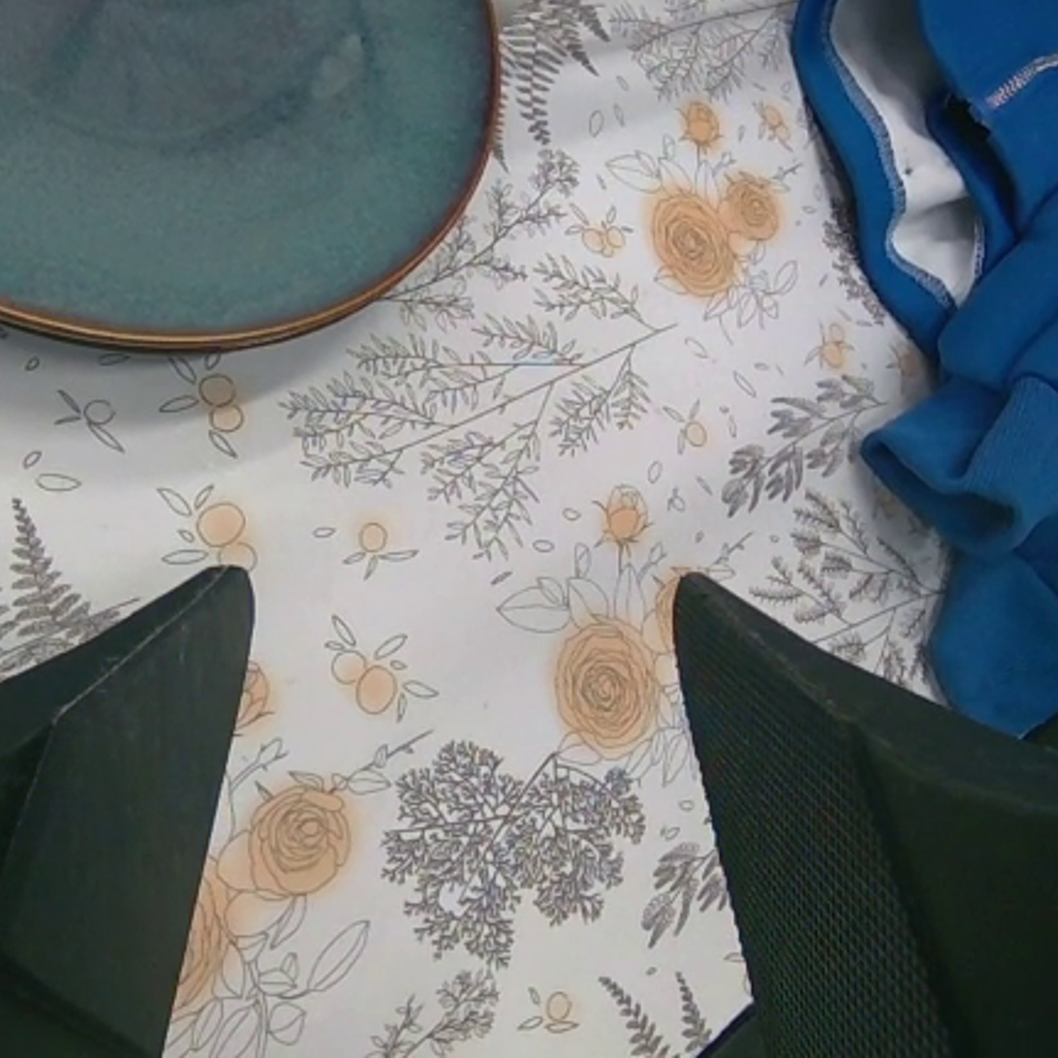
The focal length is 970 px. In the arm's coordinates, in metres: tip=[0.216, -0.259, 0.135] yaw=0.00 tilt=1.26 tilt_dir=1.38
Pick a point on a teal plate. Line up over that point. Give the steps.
Teal plate: at (170, 114)
Going straight down, the gripper lands at: (229, 676)
Gap right in the image ≈ -0.036 m
Gap up in the image ≈ 0.140 m
Image right, in the arm's axes = (cos(yaw), sin(yaw)) = (cos(0.00), sin(0.00)) = (1.000, 0.000)
Image up, in the arm's axes = (-sin(yaw), cos(yaw)) = (0.000, 1.000)
Move = gap right × image right + gap up × image up = -0.036 × (1.000, 0.000) + 0.140 × (0.000, 1.000) = (-0.036, 0.140) m
New position = tip + move = (0.216, -0.259) + (-0.036, 0.140) = (0.180, -0.119) m
Distance to move = √((-0.036)² + 0.140²) = 0.145 m
Lined up to begin with (within 0.02 m)? 0.145 ≥ 0.02, so no
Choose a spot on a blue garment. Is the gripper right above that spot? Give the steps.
Blue garment: at (1049, 123)
Going straight down, the gripper lands at: (229, 676)
Gap right in the image ≈ 0.316 m
Gap up in the image ≈ 0.249 m
Image right, in the arm's axes = (cos(yaw), sin(yaw)) = (cos(0.00), sin(0.00)) = (1.000, 0.000)
Image up, in the arm's axes = (-sin(yaw), cos(yaw)) = (0.000, 1.000)
Move = gap right × image right + gap up × image up = 0.316 × (1.000, 0.000) + 0.249 × (0.000, 1.000) = (0.316, 0.249) m
New position = tip + move = (0.216, -0.259) + (0.316, 0.249) = (0.532, -0.010) m
Distance to move = √(0.316² + 0.249²) = 0.402 m
Lined up (within 0.02 m)? 0.402 ≥ 0.02, so no
